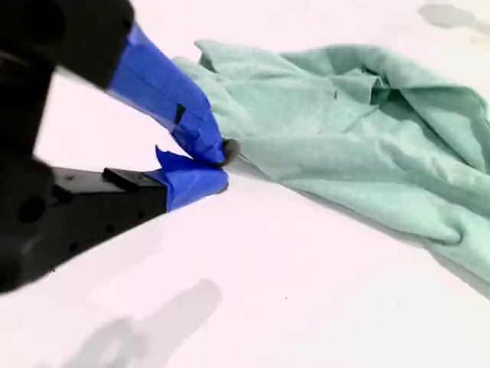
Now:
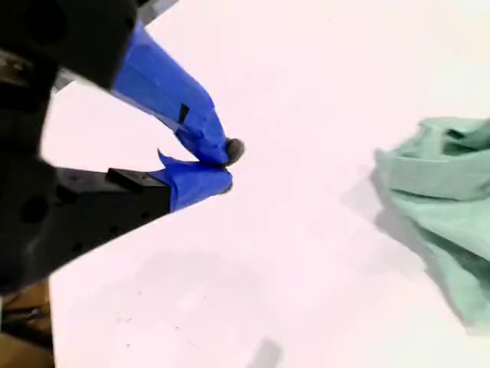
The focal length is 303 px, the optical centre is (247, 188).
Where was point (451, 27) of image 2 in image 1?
[315, 13]
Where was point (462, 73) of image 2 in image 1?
[314, 43]
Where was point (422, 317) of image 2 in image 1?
[236, 219]
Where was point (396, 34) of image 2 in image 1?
[275, 11]
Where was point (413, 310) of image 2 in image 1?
[230, 214]
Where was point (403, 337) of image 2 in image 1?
[216, 235]
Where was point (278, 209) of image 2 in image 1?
[131, 131]
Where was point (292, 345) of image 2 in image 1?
[109, 249]
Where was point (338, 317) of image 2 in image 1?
[161, 222]
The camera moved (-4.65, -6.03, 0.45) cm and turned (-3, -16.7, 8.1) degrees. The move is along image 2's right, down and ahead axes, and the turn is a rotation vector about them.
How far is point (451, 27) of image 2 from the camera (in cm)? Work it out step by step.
Match in image 1: (315, 13)
Lens distortion: small
Corrected for the turn = (315, 13) rotated by (3, 16.7, -8.1) degrees = (389, -45)
Disparity in y = -45 - 27 = -72 px
Pixels from centre = -45 - 188 = -233 px
Depth = (focal length * move down - pixels from centre * move ahead) / disparity = (303 * (-6.03) - (-233) * 0.45) / (-72) = (-1827.09 - (-104.85)) / (-72) = -1722.24 / (-72) = 23.9 cm
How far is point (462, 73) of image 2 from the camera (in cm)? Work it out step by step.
Match in image 1: (314, 43)
Lens distortion: small
Corrected for the turn = (314, 43) rotated by (3, 16.7, -8.1) degrees = (393, -10)
Disparity in y = -10 - 73 = -83 px
Pixels from centre = -10 - 188 = -198 px
Depth = (focal length * move down - pixels from centre * move ahead) / disparity = (303 * (-6.03) - (-198) * 0.45) / (-83) = (-1827.09 - (-89.1)) / (-83) = -1737.99 / (-83) = 20.9 cm
